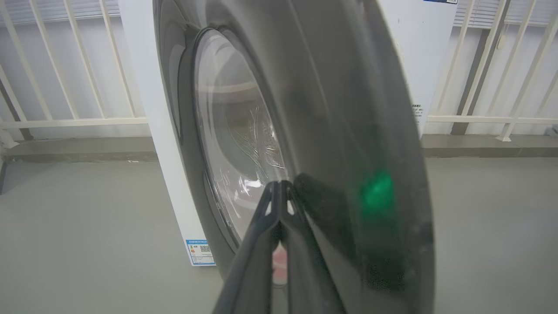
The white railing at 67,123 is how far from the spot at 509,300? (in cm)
223.6
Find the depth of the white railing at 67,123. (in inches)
50.4
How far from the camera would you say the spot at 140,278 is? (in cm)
65.5
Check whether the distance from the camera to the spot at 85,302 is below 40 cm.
No.
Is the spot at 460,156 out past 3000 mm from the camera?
No.
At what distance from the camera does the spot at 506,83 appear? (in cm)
136.4
